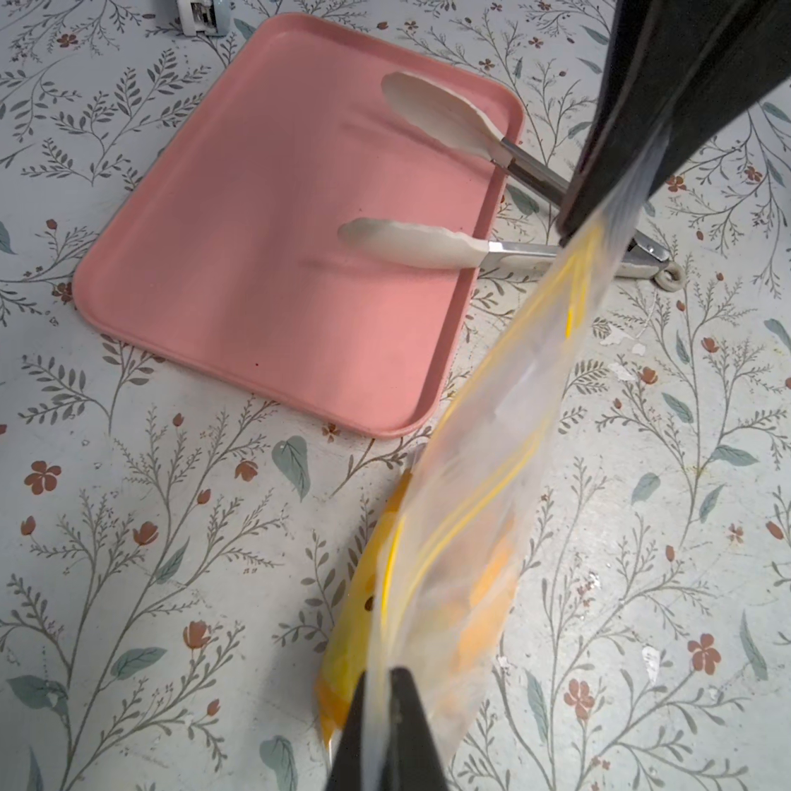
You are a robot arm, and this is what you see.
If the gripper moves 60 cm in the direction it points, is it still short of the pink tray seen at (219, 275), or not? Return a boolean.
false

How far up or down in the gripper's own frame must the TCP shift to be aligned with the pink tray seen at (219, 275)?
The up/down offset of the pink tray seen at (219, 275) from the tool axis, in the gripper's own frame, is 32 mm up.

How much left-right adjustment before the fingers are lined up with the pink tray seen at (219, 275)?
I need to move sideways to line up with the pink tray seen at (219, 275), and the move is 100 mm to the left.

